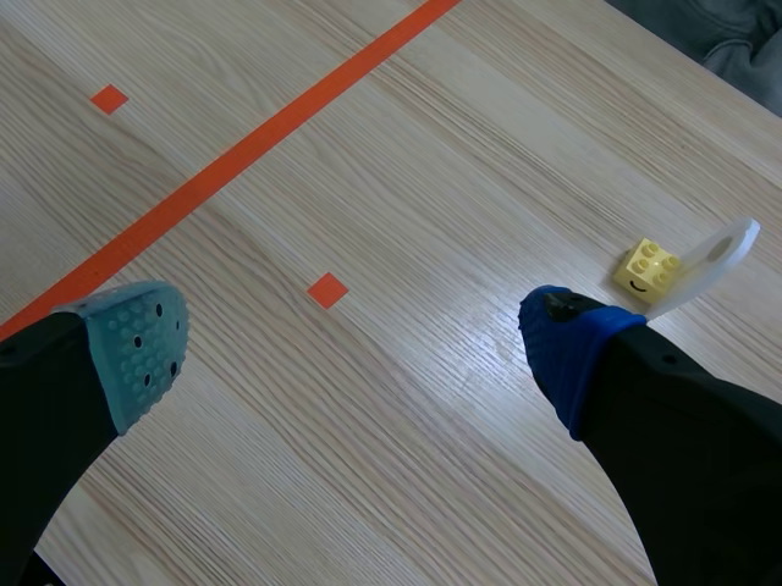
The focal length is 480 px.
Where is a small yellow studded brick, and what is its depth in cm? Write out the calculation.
Location: (648, 271)
Opposite edges: (633, 293), (662, 249)
Size in pixels = √((662 − 633)² + (293 − 249)²) = 53 px
Real size ≈ 3.8 cm
Depth = focal length × real size / size in pixels = 480 × 3.8 / 53 = 34.4 cm
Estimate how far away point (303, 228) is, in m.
0.332
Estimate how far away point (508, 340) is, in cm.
32.4
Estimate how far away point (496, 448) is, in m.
0.297
